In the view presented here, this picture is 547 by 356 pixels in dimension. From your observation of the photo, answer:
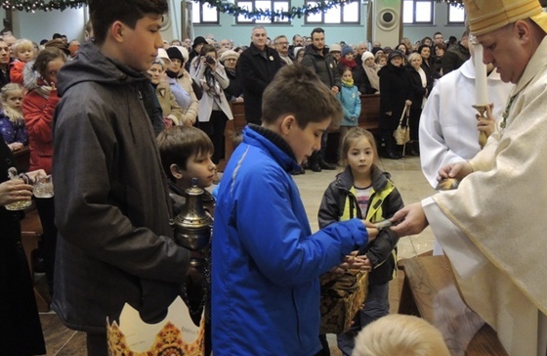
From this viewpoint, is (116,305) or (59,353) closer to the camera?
(116,305)

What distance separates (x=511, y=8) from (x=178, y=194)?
140 cm

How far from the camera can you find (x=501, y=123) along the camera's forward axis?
244 cm

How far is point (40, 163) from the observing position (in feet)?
13.4

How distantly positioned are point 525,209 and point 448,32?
2218cm

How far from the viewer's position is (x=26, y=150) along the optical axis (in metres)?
4.73

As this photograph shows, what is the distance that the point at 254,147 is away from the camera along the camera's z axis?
77.6 inches

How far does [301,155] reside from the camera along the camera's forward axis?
2.02 meters

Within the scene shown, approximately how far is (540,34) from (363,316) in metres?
1.65

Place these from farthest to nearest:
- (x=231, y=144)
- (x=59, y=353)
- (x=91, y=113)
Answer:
1. (x=231, y=144)
2. (x=59, y=353)
3. (x=91, y=113)

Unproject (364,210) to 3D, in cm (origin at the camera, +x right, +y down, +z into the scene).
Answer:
(45, 16, 335)

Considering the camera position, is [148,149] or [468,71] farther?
[468,71]

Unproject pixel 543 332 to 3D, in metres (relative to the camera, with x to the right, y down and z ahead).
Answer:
(0.85, 0.49, 2.16)

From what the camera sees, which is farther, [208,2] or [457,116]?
[208,2]

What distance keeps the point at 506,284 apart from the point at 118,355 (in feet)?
4.15

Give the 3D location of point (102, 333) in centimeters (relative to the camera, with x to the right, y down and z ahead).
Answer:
(-49, 45, 192)

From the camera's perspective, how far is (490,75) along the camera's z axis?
11.4ft

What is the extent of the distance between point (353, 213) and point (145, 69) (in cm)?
163

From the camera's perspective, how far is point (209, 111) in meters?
7.36

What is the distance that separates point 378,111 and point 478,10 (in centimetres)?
784

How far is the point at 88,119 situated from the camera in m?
1.74

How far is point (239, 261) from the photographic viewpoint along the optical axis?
1926 mm

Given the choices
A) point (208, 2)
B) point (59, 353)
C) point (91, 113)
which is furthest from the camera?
point (208, 2)
